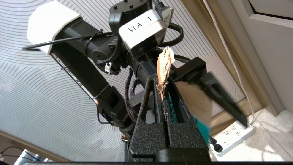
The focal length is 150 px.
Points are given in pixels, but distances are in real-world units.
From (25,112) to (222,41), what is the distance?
919 mm

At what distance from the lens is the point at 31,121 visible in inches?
29.28

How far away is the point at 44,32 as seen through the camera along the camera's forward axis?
300 mm

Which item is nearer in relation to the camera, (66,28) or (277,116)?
(66,28)

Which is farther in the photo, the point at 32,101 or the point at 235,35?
the point at 32,101

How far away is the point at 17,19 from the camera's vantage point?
511 mm

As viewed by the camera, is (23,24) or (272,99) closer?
(23,24)

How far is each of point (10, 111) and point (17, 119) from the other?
54 mm

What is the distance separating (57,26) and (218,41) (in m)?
0.53

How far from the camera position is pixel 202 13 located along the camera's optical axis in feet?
1.66

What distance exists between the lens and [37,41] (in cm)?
31.2

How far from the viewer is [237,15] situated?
1.372 ft

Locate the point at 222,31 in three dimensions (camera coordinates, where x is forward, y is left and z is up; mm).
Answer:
(487, -252, 170)

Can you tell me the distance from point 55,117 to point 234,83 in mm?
891

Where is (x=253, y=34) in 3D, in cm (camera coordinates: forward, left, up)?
(41.7, -30.8, 13.9)

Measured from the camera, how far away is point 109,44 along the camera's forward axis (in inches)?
11.28

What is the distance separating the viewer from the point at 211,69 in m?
0.64
